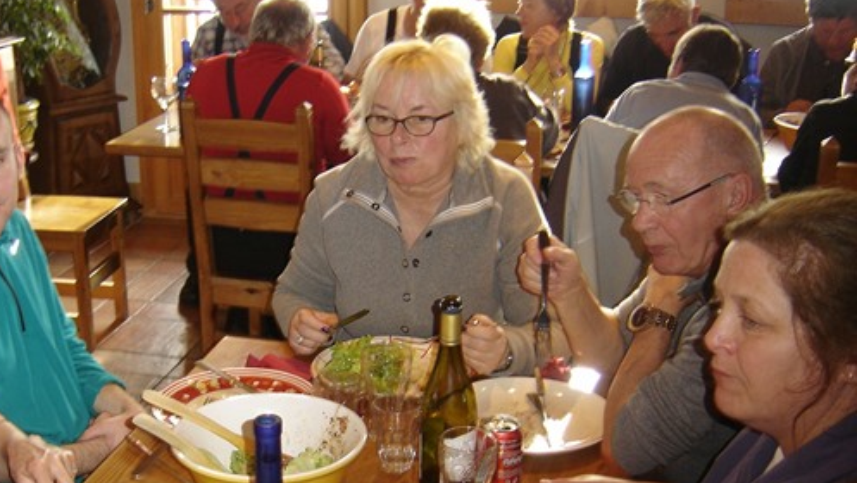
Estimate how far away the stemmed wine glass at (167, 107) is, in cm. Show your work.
Endpoints: (159, 76), (168, 133)
Real size ≈ 23.5 cm
Size in the image = √((168 − 159)² + (133 − 76)²) = 58 px
Focal length ≈ 1170 px
Distance from the camera = focal length × real size / size in the image = 1170 × 23.5 / 58 = 474.1 cm
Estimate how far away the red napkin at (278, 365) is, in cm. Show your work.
Endpoints: (247, 357), (310, 371)
Real size ≈ 12.9 cm
Size in the image = √((310 − 247)² + (371 − 357)²) = 65 px
Distance from the camera = focal length × real size / size in the image = 1170 × 12.9 / 65 = 232.2 cm
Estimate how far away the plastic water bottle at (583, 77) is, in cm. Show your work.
Endpoints: (583, 37), (577, 125)
Real size ≈ 34.1 cm
Size in the image = √((583 − 577)² + (125 − 37)²) = 88 px
Distance from the camera = focal length × real size / size in the image = 1170 × 34.1 / 88 = 453.4 cm
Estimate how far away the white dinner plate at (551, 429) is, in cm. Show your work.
Endpoints: (477, 411), (604, 411)
Real size ≈ 23.1 cm
Size in the image = 604 − 477 = 127 px
Distance from the camera = focal length × real size / size in the image = 1170 × 23.1 / 127 = 212.8 cm
